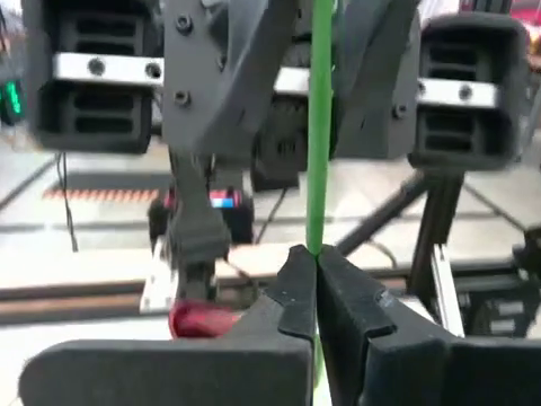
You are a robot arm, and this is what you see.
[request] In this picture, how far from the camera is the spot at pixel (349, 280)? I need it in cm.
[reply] 8.1 centimetres
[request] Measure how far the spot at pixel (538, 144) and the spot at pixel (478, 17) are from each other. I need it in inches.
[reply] 184.6 inches
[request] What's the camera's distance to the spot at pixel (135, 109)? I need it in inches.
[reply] 5.7 inches
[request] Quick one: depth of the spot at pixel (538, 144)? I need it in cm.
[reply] 384.3 centimetres
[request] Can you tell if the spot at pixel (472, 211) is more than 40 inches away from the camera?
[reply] Yes
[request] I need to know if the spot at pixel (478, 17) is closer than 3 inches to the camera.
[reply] No
